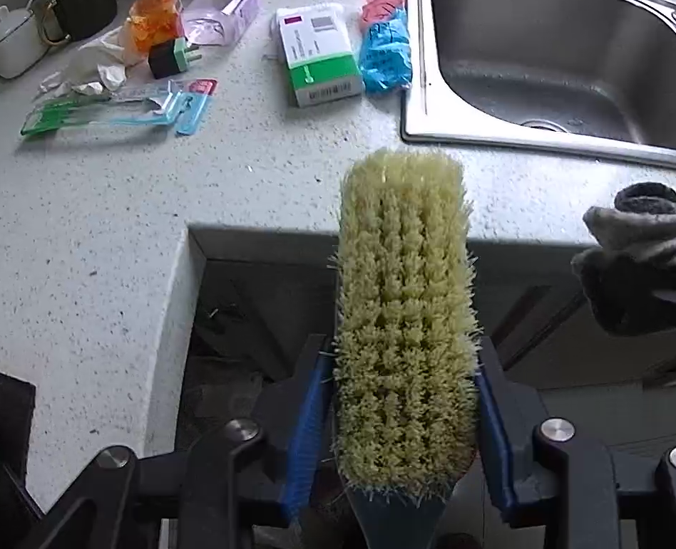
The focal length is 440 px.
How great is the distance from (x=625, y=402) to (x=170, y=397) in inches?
46.84

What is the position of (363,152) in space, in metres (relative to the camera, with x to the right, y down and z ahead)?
(0.019, -0.097, 0.336)

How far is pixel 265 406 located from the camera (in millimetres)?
95

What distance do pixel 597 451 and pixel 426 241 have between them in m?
0.066

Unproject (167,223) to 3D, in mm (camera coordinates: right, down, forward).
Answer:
(-132, -36, 317)

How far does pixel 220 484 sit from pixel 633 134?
0.785 meters

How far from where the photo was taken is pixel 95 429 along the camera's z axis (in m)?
0.249

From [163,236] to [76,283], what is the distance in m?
0.084

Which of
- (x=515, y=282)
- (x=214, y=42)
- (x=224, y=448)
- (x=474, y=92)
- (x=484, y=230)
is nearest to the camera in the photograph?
(x=224, y=448)

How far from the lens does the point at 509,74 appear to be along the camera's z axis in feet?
2.131

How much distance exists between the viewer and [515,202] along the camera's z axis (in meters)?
0.307

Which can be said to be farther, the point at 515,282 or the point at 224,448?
the point at 515,282

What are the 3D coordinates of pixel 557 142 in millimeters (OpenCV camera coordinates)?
(187, -113, 327)

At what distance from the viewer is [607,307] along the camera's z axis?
0.449 feet

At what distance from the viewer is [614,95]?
61.7 centimetres

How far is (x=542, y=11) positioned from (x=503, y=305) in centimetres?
48.2

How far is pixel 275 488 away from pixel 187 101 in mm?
381

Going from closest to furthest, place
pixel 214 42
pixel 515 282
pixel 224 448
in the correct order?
1. pixel 224 448
2. pixel 515 282
3. pixel 214 42

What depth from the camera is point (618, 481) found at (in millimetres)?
67

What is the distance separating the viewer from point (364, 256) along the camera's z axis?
110 mm

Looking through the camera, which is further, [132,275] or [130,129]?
[130,129]

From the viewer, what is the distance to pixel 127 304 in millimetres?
289

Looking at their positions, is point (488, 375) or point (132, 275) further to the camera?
point (132, 275)
